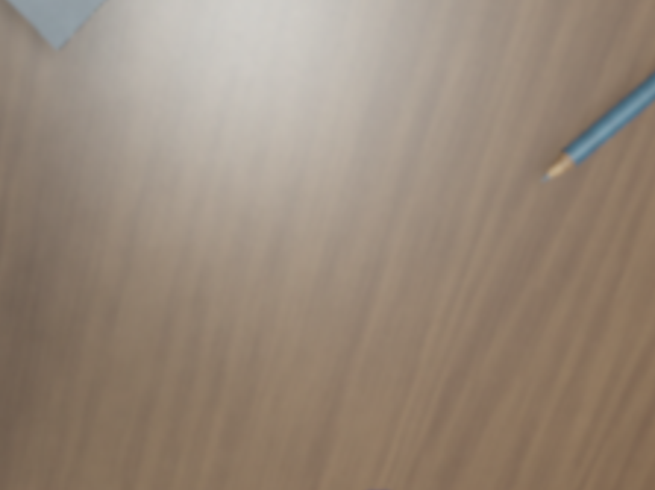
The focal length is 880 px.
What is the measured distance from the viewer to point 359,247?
306 millimetres

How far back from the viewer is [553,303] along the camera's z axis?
1.074ft

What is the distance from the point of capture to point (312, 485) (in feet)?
1.071

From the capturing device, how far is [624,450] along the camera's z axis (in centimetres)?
35.0

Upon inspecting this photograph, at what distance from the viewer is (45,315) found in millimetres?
288

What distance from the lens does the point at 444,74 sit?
0.297 meters
